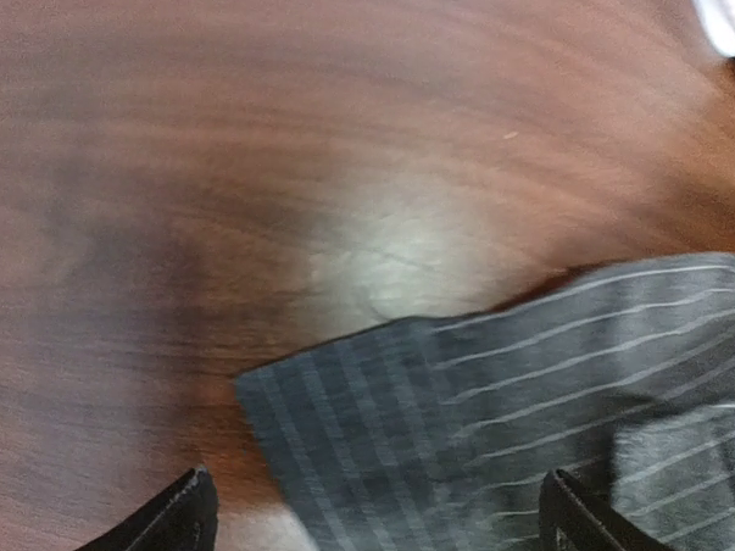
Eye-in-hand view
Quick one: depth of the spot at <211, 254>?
~4.1 inches

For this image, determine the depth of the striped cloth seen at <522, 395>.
~4.7 inches

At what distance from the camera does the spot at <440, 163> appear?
~4.7 inches

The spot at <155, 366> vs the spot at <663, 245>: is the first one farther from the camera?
Nope

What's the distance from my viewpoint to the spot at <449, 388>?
~4.5 inches

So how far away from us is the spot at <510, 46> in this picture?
~4.9 inches

